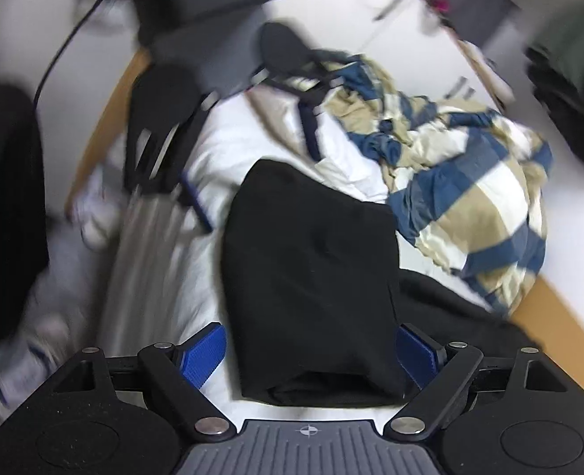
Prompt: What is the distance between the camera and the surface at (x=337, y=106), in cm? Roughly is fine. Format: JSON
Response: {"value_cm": 83}

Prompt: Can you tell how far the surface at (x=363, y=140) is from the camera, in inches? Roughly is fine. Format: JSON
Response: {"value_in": 33}

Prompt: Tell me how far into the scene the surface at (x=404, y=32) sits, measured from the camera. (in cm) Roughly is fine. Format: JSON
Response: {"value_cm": 102}

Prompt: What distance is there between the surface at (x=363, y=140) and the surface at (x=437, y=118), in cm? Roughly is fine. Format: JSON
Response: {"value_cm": 35}

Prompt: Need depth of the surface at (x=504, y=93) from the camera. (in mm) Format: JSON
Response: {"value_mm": 1199}

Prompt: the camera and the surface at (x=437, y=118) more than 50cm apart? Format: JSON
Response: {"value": true}

